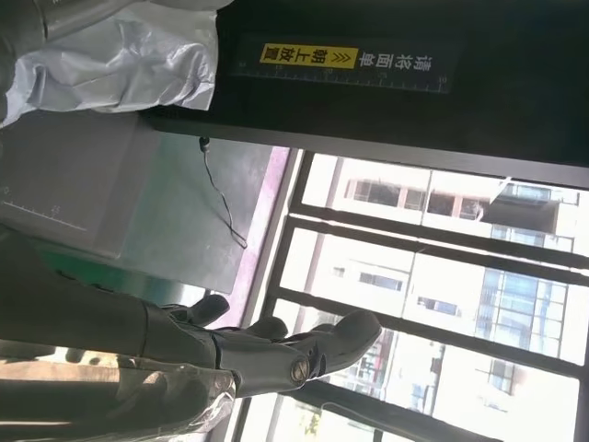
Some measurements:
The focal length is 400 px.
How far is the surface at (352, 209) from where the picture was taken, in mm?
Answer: The camera is 1166mm from the surface at (352, 209).
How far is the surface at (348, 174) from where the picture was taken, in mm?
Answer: The camera is 1204mm from the surface at (348, 174).
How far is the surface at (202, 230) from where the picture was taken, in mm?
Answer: The camera is 312mm from the surface at (202, 230).
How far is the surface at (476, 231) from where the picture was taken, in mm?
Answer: The camera is 1050mm from the surface at (476, 231).
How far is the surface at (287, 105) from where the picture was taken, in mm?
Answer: The camera is 184mm from the surface at (287, 105).
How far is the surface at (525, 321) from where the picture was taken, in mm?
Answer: The camera is 937mm from the surface at (525, 321).
